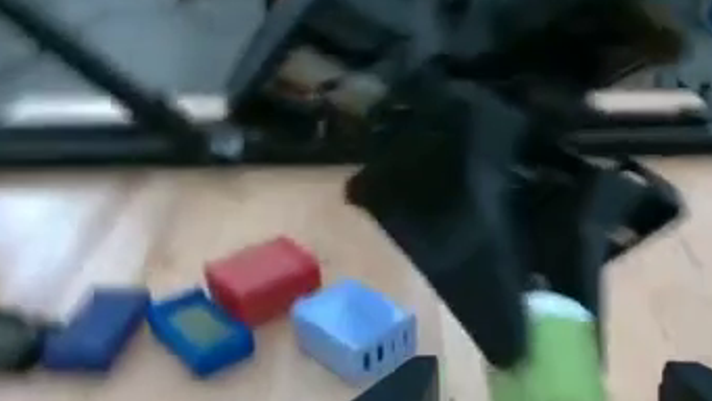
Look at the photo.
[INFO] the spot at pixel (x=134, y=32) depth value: 373 cm.
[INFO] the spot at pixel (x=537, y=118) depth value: 22 cm.
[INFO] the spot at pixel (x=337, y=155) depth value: 61 cm.
